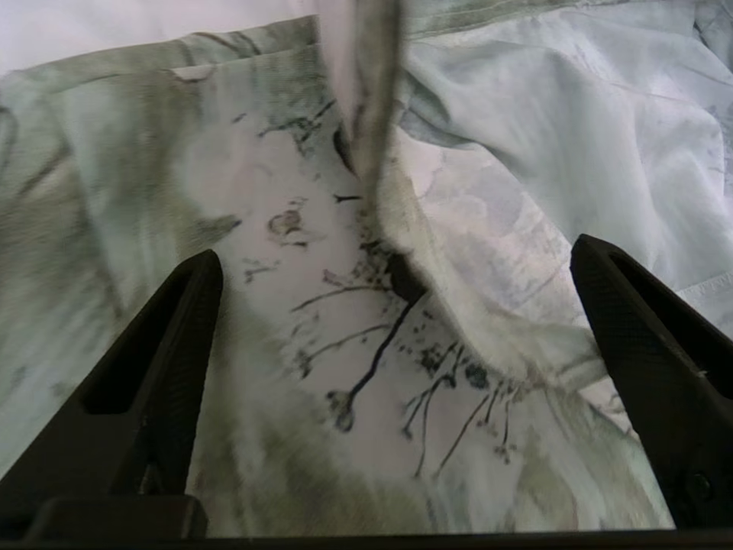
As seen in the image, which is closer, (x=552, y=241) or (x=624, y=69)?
(x=552, y=241)

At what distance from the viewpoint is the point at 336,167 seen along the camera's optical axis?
14.5 centimetres

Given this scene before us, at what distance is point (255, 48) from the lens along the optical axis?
0.480 feet

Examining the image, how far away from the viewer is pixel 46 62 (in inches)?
5.17

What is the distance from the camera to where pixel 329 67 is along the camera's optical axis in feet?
0.49

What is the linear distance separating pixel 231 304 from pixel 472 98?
0.10m

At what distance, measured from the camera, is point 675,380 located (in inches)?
3.66

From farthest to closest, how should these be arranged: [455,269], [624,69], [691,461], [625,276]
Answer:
[624,69] > [455,269] > [625,276] > [691,461]

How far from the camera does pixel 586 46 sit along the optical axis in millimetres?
195

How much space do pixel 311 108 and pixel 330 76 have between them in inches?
0.47

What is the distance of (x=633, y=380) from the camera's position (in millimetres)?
108

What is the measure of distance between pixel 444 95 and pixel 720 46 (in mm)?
152

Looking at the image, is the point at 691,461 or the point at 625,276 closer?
the point at 691,461

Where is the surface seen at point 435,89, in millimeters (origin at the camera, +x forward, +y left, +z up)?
(156, -21, 58)

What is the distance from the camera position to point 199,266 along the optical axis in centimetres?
12.2

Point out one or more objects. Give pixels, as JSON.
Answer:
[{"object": "cloth", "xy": [92, 230]}]

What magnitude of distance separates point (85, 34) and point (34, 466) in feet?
0.39

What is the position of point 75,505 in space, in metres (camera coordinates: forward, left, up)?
(0.064, 0.039, -0.031)
